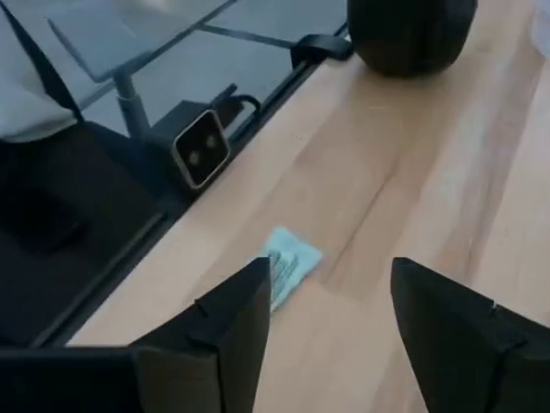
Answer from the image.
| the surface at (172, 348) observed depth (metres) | 0.059 |
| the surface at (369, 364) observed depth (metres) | 0.187 |
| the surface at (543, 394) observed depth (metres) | 0.048 |
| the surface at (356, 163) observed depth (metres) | 0.279 |
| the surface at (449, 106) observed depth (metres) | 0.304 |
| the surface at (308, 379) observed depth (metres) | 0.188 |
